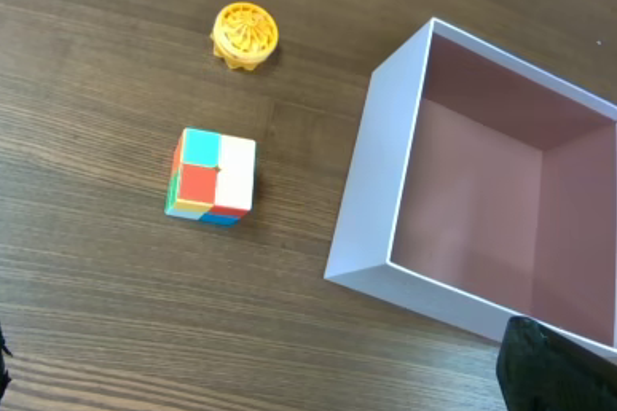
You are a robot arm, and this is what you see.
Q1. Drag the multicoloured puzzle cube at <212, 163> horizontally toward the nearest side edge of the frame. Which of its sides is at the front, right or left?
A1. Left.

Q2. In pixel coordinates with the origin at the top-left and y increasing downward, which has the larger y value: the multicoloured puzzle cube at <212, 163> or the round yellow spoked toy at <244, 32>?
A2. The multicoloured puzzle cube.

